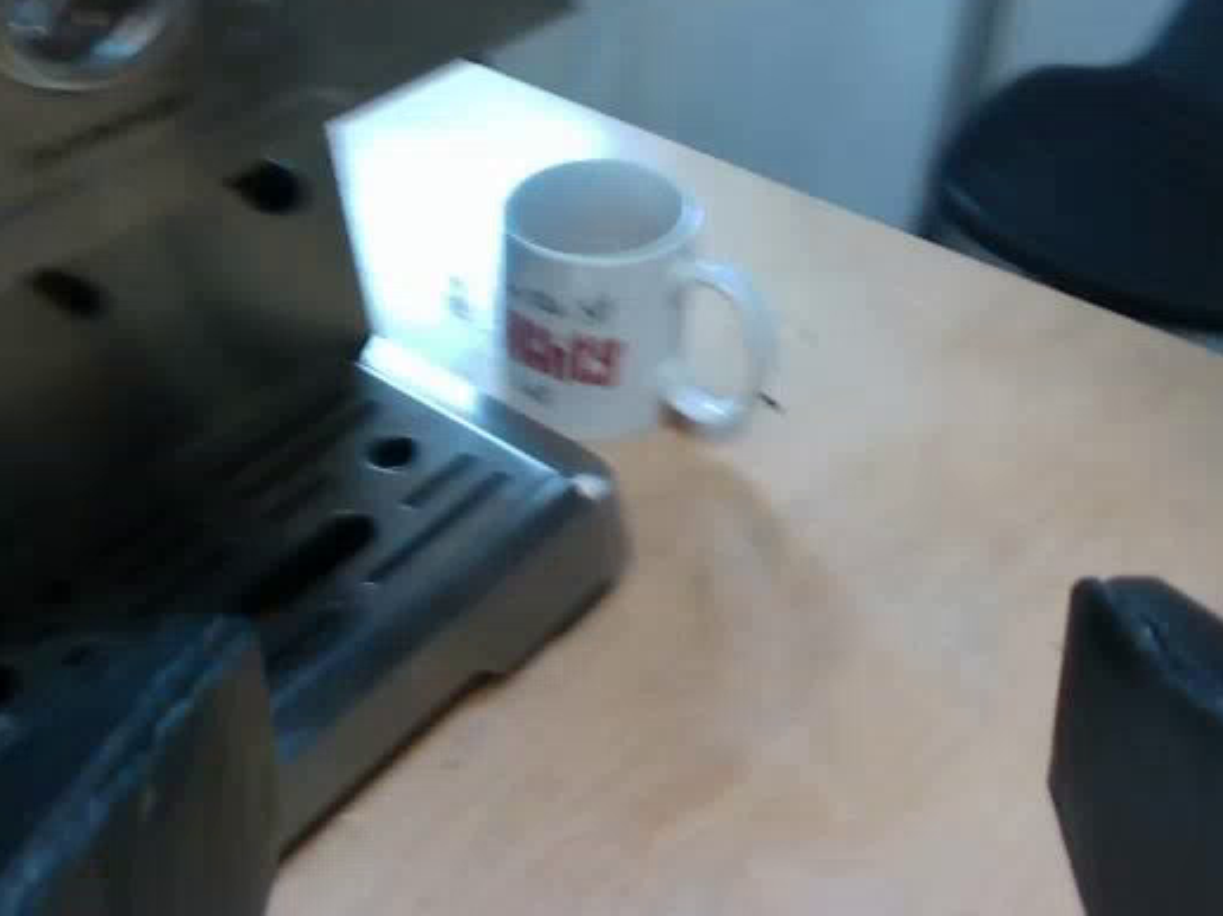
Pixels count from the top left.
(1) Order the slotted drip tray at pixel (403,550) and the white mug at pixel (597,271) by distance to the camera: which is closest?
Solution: Of the slotted drip tray at pixel (403,550) and the white mug at pixel (597,271), the one in front from the camera's view is the slotted drip tray.
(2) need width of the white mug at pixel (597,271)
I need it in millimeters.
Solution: The width of the white mug at pixel (597,271) is 101mm.
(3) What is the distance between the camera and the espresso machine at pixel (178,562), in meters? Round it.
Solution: The espresso machine at pixel (178,562) is at a depth of 0.46m.
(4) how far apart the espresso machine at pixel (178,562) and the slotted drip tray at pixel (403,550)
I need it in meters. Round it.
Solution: The distance separating the espresso machine at pixel (178,562) and the slotted drip tray at pixel (403,550) is roughly 0.07m.
